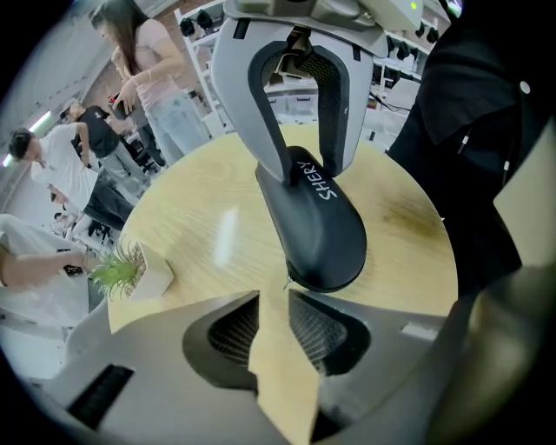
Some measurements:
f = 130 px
### Quick sanity check: the spot at pixel (197,153) more than 10 cm out from the camera? (Y/N)
Y

### Say the depth of the spot at pixel (381,209). I need it in cm. Reply in plain English.
Measured from the camera, the spot at pixel (381,209) is 14.1 cm away.

### The spot at pixel (228,172) further away than the spot at pixel (293,194)? (Y/N)
Y

### Which would the camera see as farther away: the spot at pixel (301,283) or the spot at pixel (356,226)? Reply in plain English.
Ranking the spot at pixel (301,283) and the spot at pixel (356,226) by depth, the farther comes out as the spot at pixel (301,283).

